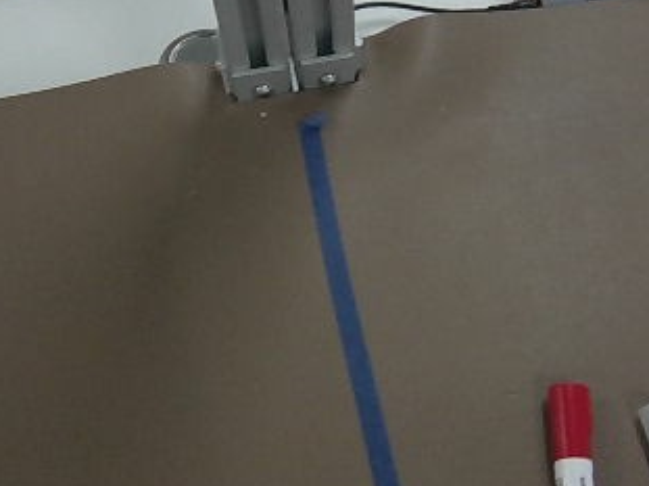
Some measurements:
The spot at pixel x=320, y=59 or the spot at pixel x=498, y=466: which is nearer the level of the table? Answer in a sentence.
It's the spot at pixel x=498, y=466.
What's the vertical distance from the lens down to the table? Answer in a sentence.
It's 15.7 inches up.
